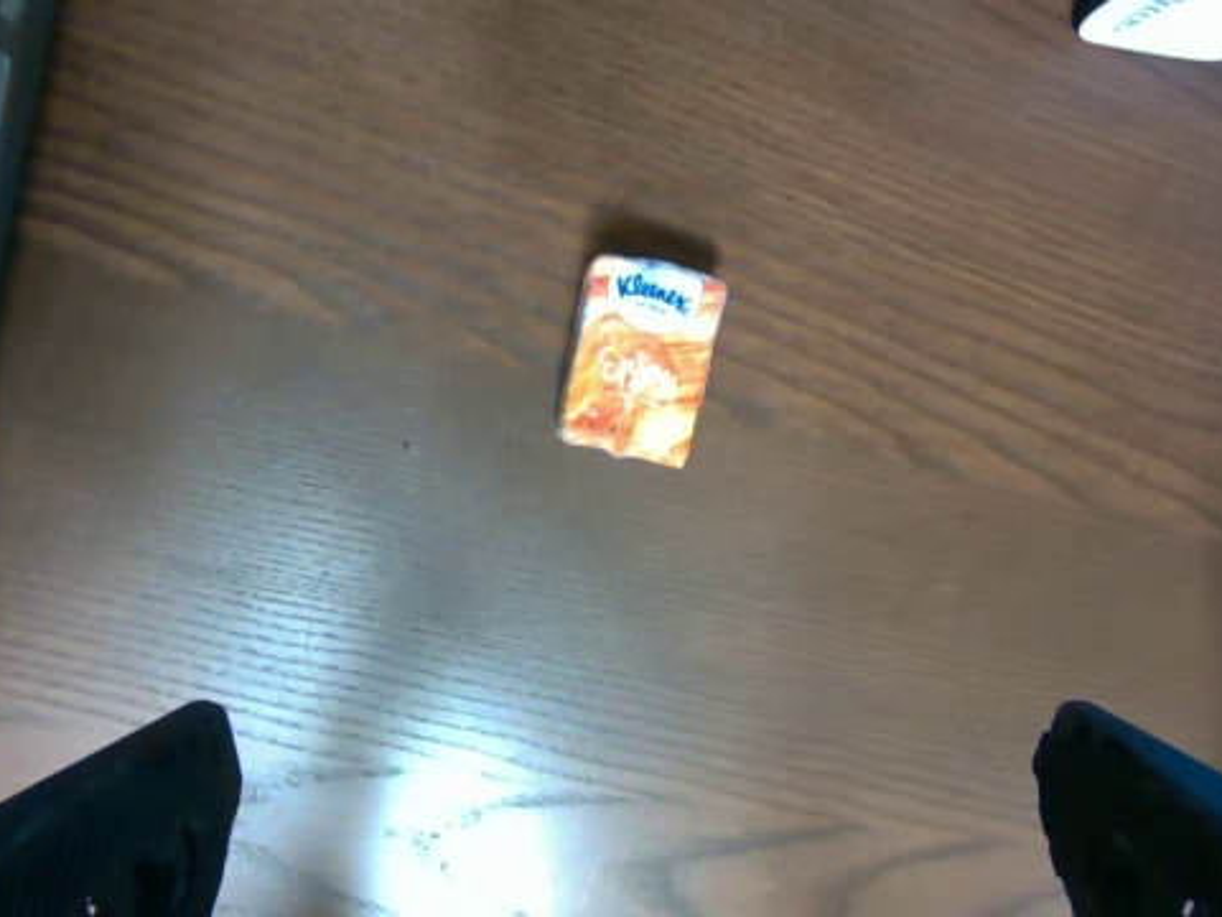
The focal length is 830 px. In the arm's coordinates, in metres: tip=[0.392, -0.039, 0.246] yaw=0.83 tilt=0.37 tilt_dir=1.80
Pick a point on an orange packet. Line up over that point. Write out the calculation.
Orange packet: at (655, 304)
Where the gripper would land: (498, 448)
Offset right in the picture ~ 0.058 m
Offset up in the picture ~ 0.058 m
Picture right, in the arm's axes = (cos(yaw), sin(yaw)) = (cos(0.83), sin(0.83)) = (0.675, 0.738)
Picture up, in the arm's axes = (-sin(yaw), cos(yaw)) = (-0.738, 0.675)
Move = offset right * picture right + offset up * picture up = 0.058 * (0.675, 0.738) + 0.058 * (-0.738, 0.675) = (-0.004, 0.082) m
New position = tip + move = (0.392, -0.039) + (-0.004, 0.082) = (0.388, 0.043) m
Length of the move = sqrt((-0.004)**2 + 0.082**2) = 0.082 m
Lined up already (within 0.02 m)? 0.082 >= 0.02, so no
